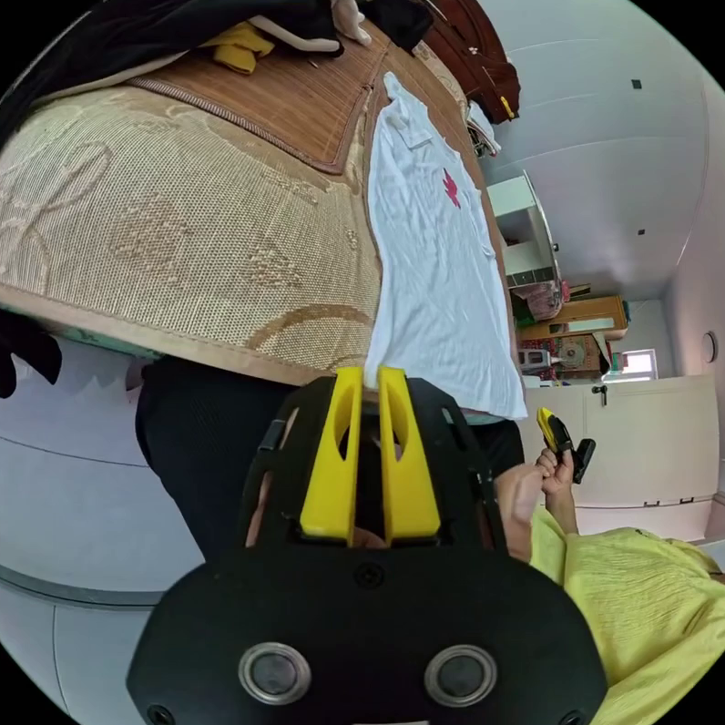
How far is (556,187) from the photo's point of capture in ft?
7.821

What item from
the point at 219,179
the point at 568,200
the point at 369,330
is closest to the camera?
the point at 219,179

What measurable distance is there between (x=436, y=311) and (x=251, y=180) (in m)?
0.264

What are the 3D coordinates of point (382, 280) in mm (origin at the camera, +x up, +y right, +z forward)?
(85, 21, 256)

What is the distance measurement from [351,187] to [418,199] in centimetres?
20.7

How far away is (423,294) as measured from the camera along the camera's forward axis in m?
0.313

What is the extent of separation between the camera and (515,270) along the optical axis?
303.9 cm

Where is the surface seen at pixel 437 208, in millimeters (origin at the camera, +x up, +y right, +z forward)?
(358, 170, 520)

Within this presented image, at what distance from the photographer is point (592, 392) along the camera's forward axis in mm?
1863

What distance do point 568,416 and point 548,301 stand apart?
119.91 inches

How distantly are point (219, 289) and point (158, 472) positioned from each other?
0.585 ft

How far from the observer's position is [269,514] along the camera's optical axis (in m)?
0.060

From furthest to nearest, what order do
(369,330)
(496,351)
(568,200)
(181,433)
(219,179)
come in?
1. (568,200)
2. (496,351)
3. (369,330)
4. (181,433)
5. (219,179)

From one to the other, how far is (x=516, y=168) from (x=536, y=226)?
1044mm

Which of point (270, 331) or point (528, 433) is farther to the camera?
point (528, 433)

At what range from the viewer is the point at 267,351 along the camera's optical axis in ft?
0.556

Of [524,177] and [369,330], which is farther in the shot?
[524,177]

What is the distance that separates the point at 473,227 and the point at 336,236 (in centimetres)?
75.2

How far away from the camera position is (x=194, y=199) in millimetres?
121

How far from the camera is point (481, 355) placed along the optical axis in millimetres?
473

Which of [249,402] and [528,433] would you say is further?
[528,433]

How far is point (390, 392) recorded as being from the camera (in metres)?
0.108

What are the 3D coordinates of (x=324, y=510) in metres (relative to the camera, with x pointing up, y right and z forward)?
(-0.040, -0.011, 0.062)
